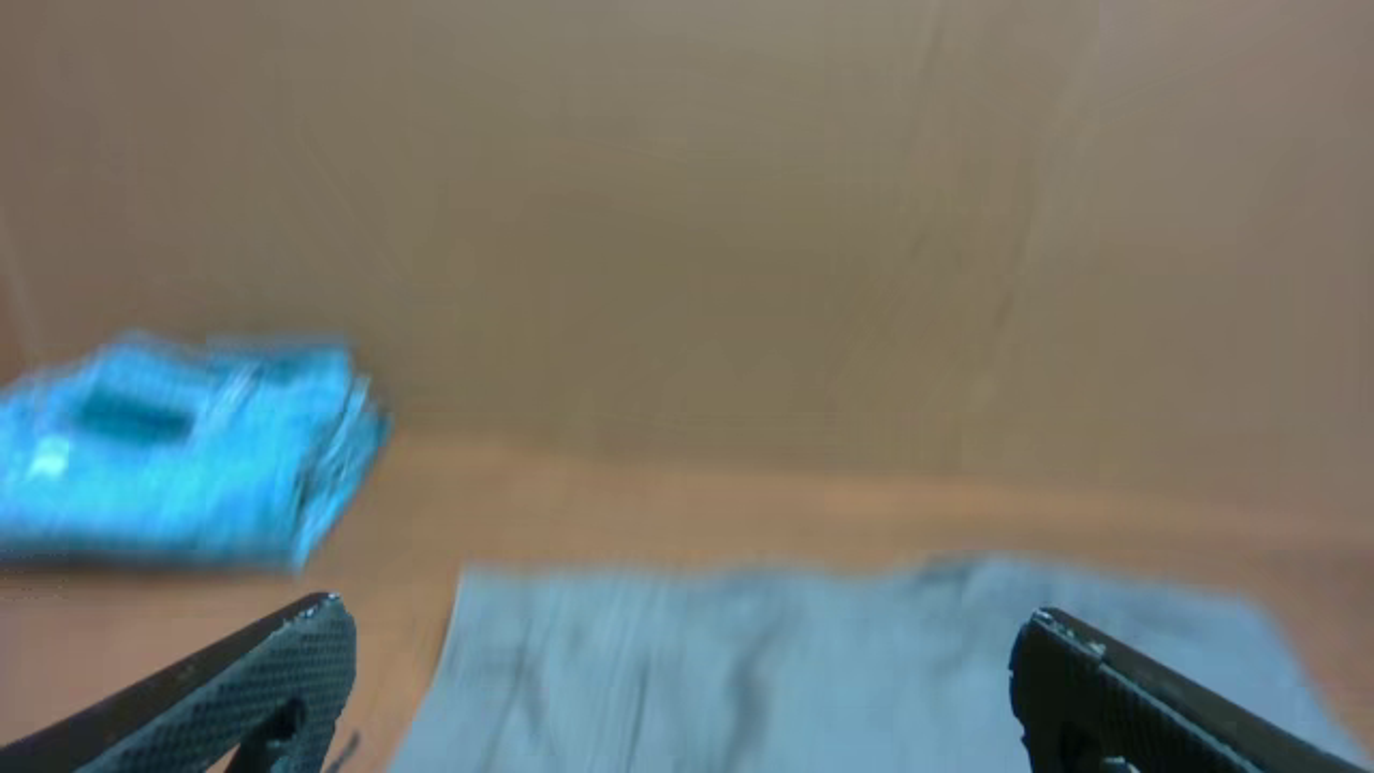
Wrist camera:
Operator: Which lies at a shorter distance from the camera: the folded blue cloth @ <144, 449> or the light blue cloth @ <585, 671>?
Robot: the light blue cloth
